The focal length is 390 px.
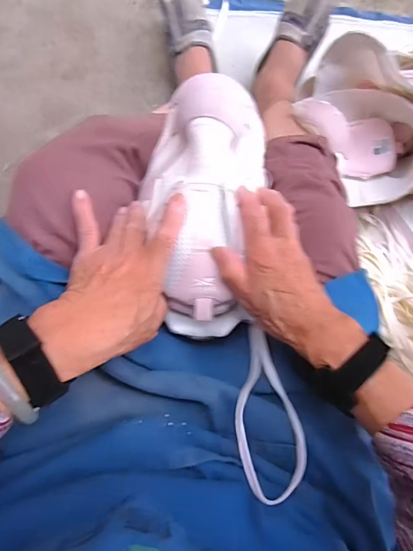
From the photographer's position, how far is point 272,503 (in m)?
0.31

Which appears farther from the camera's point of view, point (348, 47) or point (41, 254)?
point (348, 47)

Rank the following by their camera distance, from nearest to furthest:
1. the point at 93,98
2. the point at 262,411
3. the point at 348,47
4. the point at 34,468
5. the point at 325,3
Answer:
the point at 34,468
the point at 262,411
the point at 348,47
the point at 325,3
the point at 93,98

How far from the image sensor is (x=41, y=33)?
28.66 inches

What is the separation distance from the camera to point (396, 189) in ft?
1.82

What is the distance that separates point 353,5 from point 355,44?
384 mm

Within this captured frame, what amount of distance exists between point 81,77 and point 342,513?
784 mm

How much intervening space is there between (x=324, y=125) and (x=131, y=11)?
0.49 meters

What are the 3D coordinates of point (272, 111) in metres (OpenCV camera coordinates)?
(0.105, -0.261, 0.606)

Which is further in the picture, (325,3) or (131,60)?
(131,60)

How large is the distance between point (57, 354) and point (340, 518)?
0.889ft

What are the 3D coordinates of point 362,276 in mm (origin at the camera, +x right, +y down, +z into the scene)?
(156, 1, 384)

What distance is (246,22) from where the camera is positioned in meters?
0.76

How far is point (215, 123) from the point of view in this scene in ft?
1.15

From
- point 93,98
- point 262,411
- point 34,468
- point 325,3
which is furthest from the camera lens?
point 93,98

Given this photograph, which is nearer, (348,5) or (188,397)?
(188,397)

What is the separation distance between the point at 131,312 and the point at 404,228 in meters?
0.51

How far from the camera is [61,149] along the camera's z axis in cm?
36.0

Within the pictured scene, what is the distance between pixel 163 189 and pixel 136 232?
55 mm

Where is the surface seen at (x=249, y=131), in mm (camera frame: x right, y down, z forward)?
(42, -141, 375)

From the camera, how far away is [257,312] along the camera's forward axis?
33.6cm

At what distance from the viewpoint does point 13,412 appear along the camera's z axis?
0.26 metres

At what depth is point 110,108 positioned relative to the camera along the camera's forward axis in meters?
0.73
